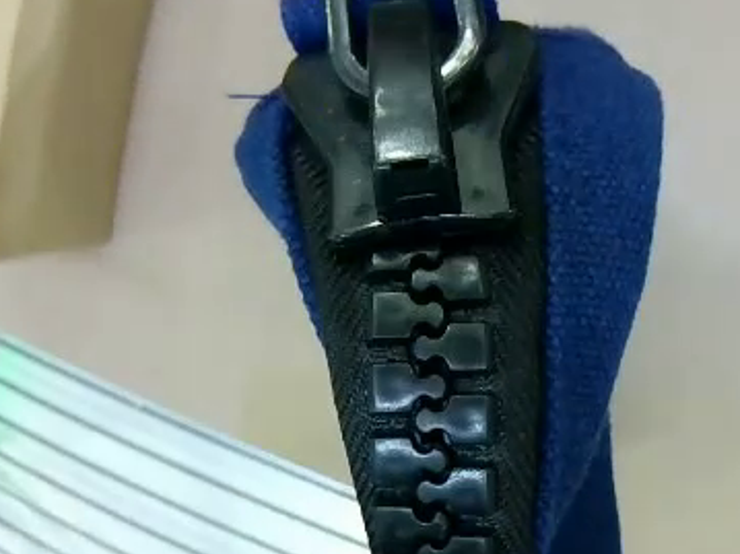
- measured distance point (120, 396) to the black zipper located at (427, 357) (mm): 453
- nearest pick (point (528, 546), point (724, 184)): point (528, 546)
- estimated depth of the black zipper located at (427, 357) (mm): 85
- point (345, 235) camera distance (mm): 89
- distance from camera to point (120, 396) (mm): 495
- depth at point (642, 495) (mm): 287
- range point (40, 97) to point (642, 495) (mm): 280
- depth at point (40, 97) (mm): 246
